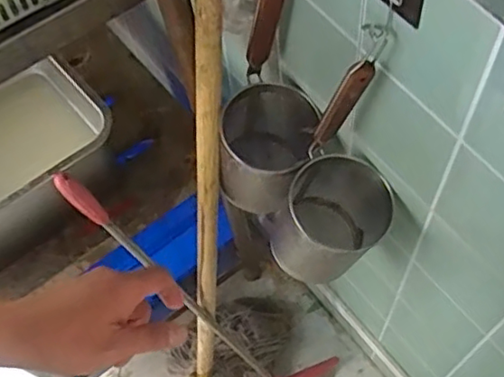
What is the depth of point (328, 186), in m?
0.680
